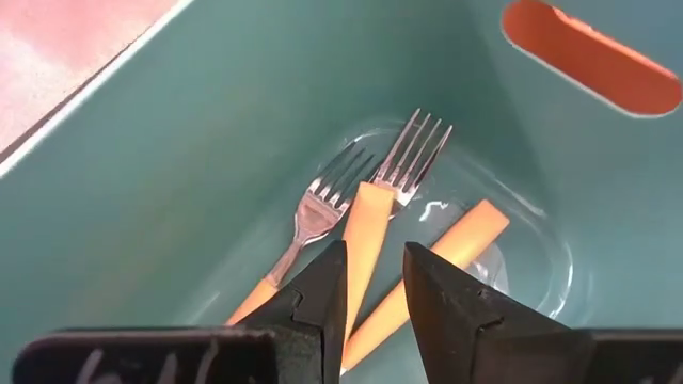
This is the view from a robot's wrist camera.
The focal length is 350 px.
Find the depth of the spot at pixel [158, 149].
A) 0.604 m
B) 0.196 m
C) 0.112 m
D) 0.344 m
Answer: C) 0.112 m
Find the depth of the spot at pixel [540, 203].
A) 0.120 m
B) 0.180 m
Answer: B) 0.180 m
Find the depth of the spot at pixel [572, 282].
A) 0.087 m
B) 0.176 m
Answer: B) 0.176 m
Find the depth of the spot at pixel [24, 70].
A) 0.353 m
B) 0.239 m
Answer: B) 0.239 m
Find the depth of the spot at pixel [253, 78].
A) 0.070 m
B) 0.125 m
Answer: B) 0.125 m
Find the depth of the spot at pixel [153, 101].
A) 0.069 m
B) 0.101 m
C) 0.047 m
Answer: B) 0.101 m
